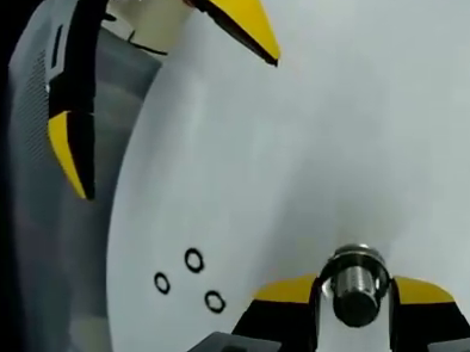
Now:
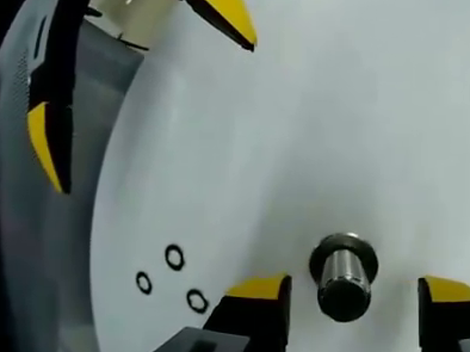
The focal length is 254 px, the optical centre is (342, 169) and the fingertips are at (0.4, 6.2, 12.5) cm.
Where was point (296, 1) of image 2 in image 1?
[313, 12]
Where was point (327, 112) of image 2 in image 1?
[343, 123]
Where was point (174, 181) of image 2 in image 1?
[193, 187]
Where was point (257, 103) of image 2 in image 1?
[276, 113]
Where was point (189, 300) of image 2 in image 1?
[207, 301]
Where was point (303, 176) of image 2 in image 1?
[317, 181]
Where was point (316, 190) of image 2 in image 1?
[331, 198]
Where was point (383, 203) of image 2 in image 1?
[393, 211]
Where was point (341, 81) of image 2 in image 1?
[357, 93]
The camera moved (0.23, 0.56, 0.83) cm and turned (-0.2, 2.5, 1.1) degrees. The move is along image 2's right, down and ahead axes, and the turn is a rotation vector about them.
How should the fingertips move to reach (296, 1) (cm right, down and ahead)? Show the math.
In image 1: (313, 12)
Lens distortion: too large to triangulate
Estimated depth ≈ 17.1 cm
Right of the camera ≈ -3.8 cm
Down from the camera ≈ -13.6 cm
Offset = (right, down, depth) - fingertips = (-3.8, -13.6, 17.1) - (0.4, 6.2, 12.5) = (-4.2, -19.8, 4.6) cm
If I closed now, would that point be between the fingertips? no
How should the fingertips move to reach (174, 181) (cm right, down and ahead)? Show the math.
In image 1: (193, 187)
Lens distortion: too large to triangulate
Estimated depth ≈ 15.0 cm
Right of the camera ≈ -11.8 cm
Down from the camera ≈ 0.9 cm
Offset = (right, down, depth) - fingertips = (-11.8, 0.9, 15.0) - (0.4, 6.2, 12.5) = (-12.2, -5.3, 2.5) cm
If I closed now, would that point be between the fingertips? no
